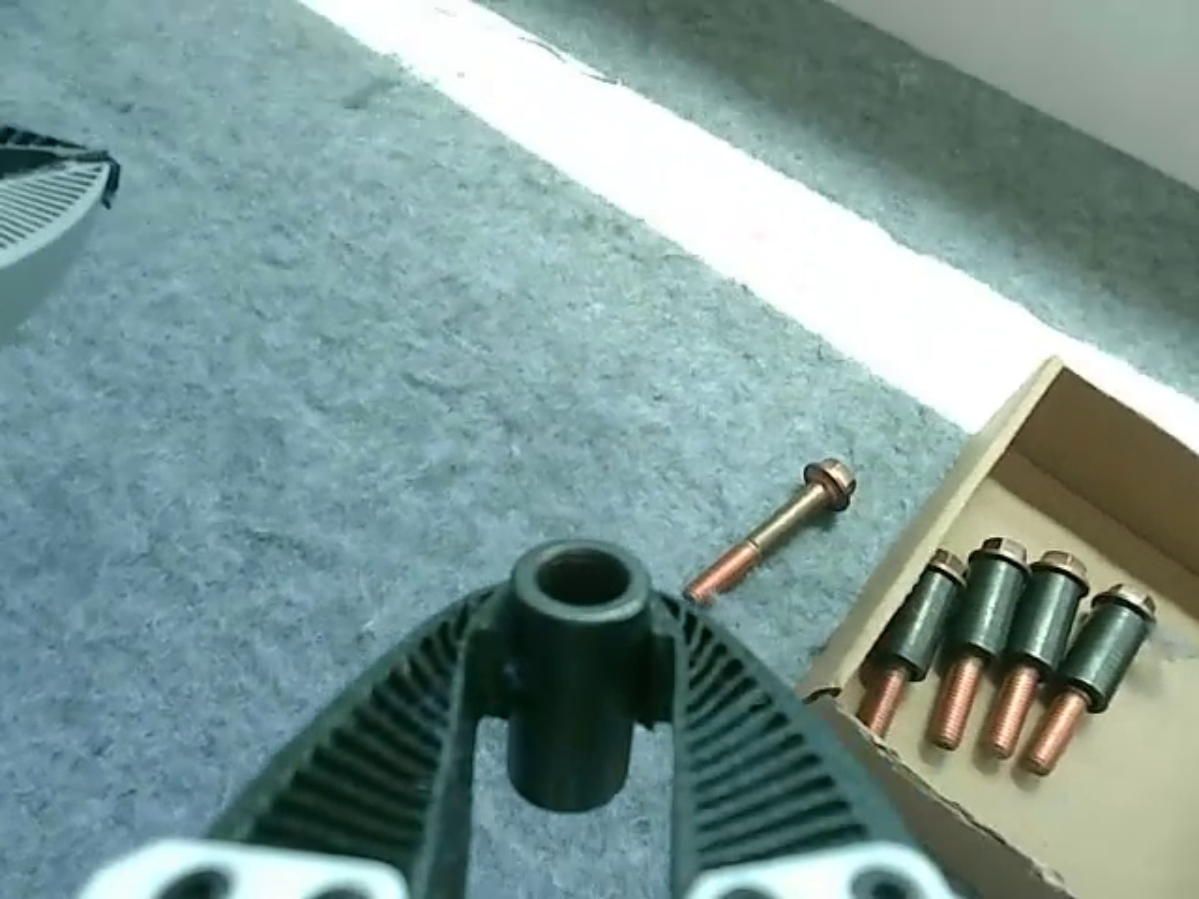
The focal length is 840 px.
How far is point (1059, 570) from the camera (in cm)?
28.8
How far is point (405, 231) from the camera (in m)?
0.346
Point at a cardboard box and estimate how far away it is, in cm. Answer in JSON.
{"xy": [1104, 429], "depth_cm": 29.9}
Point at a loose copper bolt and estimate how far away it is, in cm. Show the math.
Pixel: (767, 532)
Edge pixels: (721, 593), (847, 465)
Apparent span = √((847 - 721)² + (593 - 465)²) = 180 px
Actual span ≈ 6.5 cm
Distance from the camera = focal length · actual span / apparent span = 840 · 6.5 / 180 = 30.3 cm
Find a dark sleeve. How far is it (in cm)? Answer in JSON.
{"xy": [568, 667], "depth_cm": 11.0}
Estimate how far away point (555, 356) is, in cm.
32.6
